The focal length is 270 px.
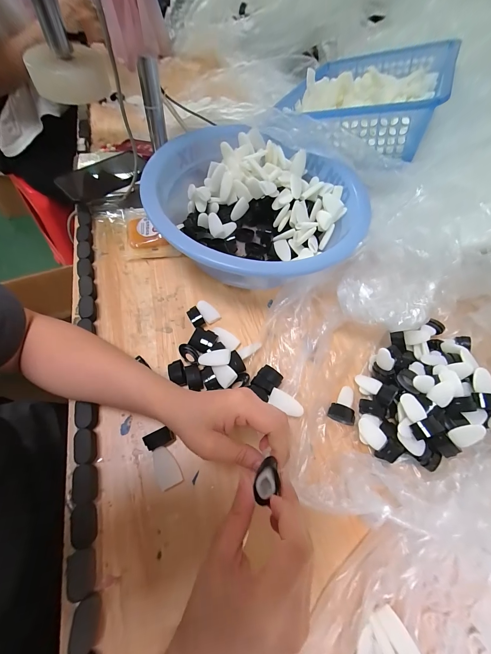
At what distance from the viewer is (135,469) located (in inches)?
12.05

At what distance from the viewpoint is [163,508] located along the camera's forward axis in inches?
11.42

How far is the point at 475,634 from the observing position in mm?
256

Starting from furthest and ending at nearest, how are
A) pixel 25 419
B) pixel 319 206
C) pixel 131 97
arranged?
pixel 131 97
pixel 319 206
pixel 25 419

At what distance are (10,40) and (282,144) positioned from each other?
1.905ft

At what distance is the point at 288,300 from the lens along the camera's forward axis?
0.37 meters

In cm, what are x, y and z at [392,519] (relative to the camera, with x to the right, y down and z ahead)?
(15.3, 19.9, 27.5)

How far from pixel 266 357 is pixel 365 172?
39.4 cm

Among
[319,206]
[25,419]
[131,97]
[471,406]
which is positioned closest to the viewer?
[471,406]

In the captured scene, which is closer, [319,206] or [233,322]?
[233,322]

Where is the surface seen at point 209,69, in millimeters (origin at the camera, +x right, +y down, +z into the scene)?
(-113, -802, 827)

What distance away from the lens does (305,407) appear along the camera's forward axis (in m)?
0.34

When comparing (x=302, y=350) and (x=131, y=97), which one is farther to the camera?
(x=131, y=97)

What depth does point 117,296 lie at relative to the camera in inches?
16.55

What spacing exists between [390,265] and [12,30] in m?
0.83

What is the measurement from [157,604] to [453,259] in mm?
506

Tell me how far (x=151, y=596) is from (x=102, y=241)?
0.48 metres

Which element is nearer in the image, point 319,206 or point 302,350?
point 302,350

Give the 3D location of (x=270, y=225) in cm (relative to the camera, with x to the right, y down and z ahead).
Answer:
(4.6, -19.0, 49.8)

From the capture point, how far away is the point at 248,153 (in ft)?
1.60

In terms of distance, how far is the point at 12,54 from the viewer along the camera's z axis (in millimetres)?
540

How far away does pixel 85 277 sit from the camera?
40.9 cm
